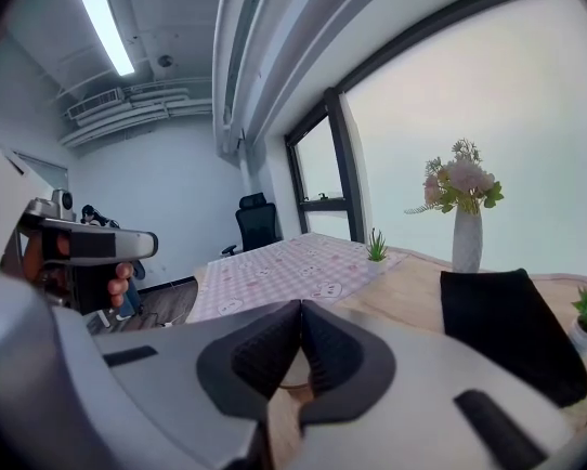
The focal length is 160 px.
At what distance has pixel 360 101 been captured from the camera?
85.7 cm

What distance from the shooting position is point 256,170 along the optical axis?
2407 mm

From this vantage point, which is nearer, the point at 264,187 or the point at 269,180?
the point at 269,180

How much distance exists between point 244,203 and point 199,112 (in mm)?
1836

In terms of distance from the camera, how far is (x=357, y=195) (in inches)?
44.59

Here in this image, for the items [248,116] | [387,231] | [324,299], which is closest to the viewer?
[324,299]

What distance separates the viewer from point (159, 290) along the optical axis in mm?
2412

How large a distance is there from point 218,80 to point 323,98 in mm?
855

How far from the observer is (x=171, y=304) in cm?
192.8

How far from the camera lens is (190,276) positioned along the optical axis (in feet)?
8.672

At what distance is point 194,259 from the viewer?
2.637 metres

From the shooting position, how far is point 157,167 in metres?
2.193

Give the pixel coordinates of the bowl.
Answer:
(290, 374)

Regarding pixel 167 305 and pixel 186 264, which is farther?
pixel 186 264

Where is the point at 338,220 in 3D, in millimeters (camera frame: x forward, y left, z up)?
(1468, -415, 132)

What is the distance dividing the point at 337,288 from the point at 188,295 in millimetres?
2509

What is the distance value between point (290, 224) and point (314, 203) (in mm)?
457

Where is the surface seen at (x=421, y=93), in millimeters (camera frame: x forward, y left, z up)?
(507, -647, 706)
